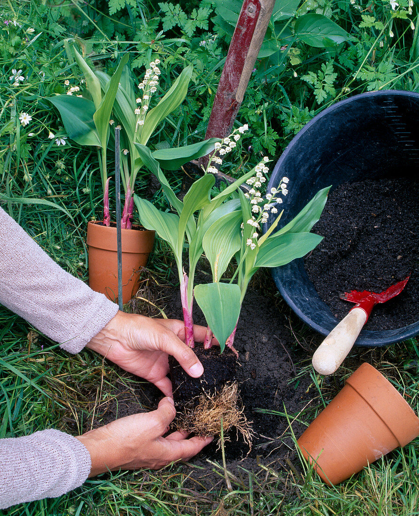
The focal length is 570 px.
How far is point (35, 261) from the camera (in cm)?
85.0
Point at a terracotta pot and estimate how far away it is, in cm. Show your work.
Location: (109, 259)
Opposite edges: (108, 297), (123, 229)
Span in the image = sqrt((123 - 108)**2 + (297 - 229)**2) = 70 px
True span ~ 12.0 cm
Depth = focal length * true span / span in the image = 570 * 12.0 / 70 = 97.7 cm
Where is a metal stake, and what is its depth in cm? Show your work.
Location: (118, 215)
Opposite edges: (118, 125), (120, 309)
Span in the image = sqrt((120 - 118)**2 + (309 - 125)**2) = 184 px
True span ~ 28.9 cm
Depth = focal length * true span / span in the image = 570 * 28.9 / 184 = 89.5 cm
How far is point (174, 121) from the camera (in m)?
1.086
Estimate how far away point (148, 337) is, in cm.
89.0
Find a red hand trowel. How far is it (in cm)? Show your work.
Location: (350, 328)
Opposite edges: (315, 370), (407, 276)
Span in the image = sqrt((407 - 315)**2 + (370 - 276)**2) = 132 px
True span ~ 19.0 cm
Depth = focal length * true span / span in the image = 570 * 19.0 / 132 = 82.0 cm
